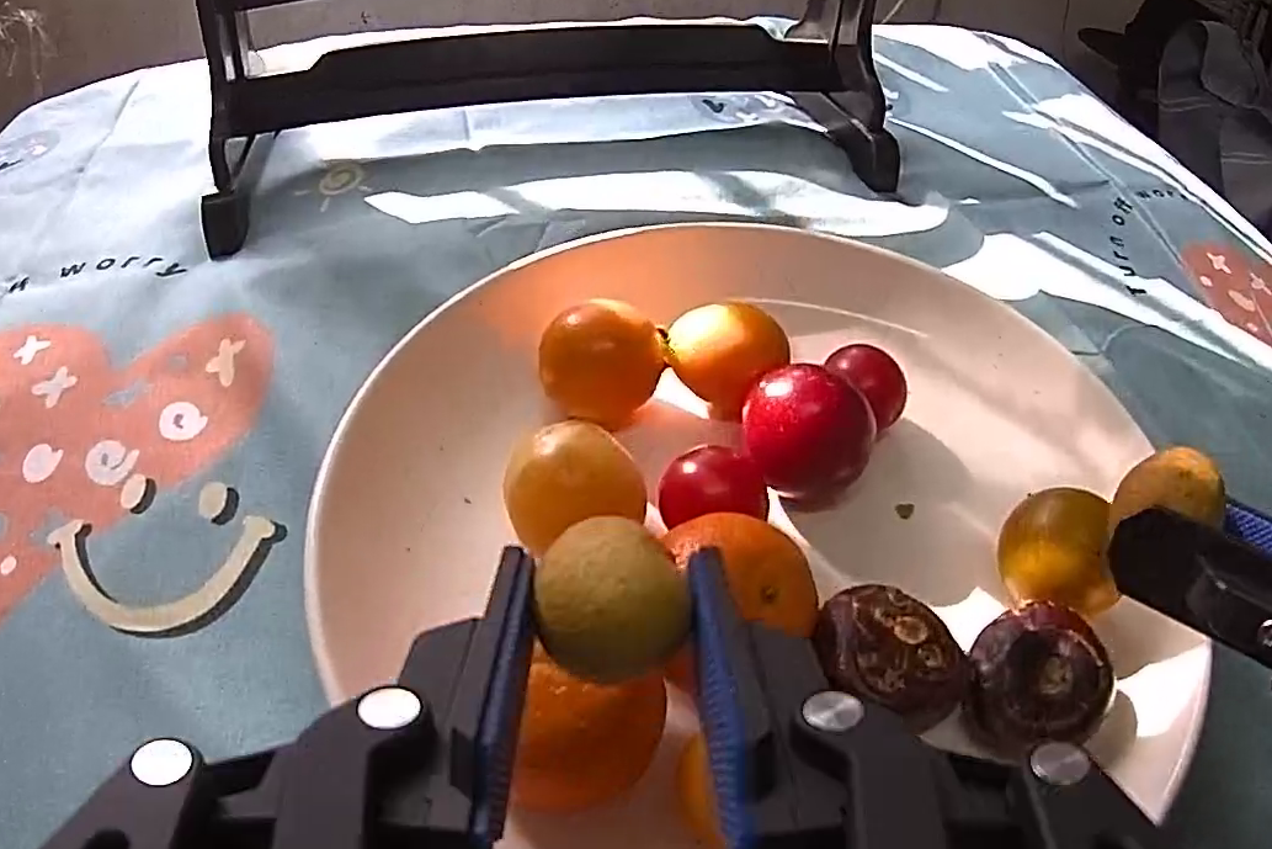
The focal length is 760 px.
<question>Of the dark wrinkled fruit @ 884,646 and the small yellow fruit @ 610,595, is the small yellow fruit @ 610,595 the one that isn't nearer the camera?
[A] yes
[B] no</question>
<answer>B</answer>
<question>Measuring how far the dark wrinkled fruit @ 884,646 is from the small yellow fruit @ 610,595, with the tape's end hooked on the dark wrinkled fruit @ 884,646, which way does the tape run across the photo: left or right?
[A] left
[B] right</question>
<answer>A</answer>
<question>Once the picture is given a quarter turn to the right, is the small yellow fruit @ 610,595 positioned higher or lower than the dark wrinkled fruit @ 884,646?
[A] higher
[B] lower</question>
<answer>A</answer>
